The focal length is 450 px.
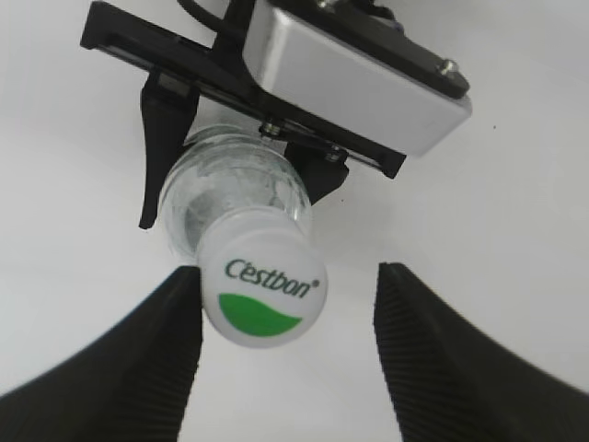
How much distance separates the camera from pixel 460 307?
327 millimetres

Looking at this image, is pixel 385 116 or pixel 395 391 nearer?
pixel 395 391

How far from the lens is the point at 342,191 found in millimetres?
289

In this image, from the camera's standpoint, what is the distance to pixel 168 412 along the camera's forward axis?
91 millimetres

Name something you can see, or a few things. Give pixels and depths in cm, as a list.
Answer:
- cap [261, 275]: 9.8 cm

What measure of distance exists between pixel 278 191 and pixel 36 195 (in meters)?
0.168

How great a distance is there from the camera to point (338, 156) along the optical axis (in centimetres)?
21.1

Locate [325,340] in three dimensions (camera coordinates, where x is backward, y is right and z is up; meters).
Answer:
(-0.307, 0.019, -0.092)

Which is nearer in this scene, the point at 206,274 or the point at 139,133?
the point at 206,274

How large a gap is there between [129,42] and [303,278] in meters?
0.134

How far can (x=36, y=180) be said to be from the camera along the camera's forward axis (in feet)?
0.823

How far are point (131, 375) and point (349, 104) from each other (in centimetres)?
8.9

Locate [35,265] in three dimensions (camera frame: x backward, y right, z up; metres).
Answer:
(-0.257, -0.148, -0.035)

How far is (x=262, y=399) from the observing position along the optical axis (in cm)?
30.2

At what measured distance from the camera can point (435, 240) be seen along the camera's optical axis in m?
0.313

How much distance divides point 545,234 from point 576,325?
83 mm

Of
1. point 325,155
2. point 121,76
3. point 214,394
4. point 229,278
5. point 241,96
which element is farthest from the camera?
point 214,394

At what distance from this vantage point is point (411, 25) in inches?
10.88
